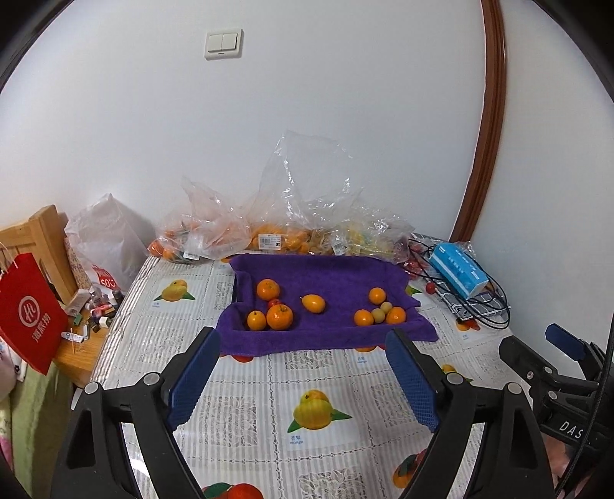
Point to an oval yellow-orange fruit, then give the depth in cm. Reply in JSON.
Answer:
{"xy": [314, 303], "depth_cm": 41.3}

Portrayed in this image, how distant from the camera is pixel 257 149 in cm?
53.3

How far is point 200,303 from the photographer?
0.412 metres

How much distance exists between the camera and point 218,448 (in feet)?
0.705

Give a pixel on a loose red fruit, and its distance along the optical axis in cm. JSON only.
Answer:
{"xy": [430, 287], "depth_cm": 50.1}

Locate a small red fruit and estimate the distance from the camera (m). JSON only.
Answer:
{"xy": [273, 303], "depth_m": 0.408}

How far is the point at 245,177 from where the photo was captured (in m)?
0.572

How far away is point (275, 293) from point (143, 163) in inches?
20.19

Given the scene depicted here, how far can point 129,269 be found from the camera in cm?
51.3

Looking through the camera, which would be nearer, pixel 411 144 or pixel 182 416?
pixel 182 416

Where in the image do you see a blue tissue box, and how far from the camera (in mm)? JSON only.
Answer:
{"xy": [458, 270], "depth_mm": 489}

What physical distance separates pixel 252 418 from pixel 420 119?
77.2cm

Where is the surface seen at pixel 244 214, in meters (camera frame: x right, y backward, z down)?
(-0.115, -0.443, -0.102)

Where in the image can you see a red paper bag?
(30,310)

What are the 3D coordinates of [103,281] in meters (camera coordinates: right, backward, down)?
(-0.585, -0.505, 0.042)

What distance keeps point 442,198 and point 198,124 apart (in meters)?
0.762

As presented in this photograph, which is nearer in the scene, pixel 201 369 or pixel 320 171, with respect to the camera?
pixel 201 369

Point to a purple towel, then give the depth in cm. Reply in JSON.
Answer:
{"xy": [329, 276], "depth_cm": 51.5}

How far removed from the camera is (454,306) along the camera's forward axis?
1.468 feet

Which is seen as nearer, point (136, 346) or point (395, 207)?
point (136, 346)

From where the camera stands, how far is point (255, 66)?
40.0 cm

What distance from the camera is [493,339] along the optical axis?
38.8cm

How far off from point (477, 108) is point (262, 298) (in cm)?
85.1
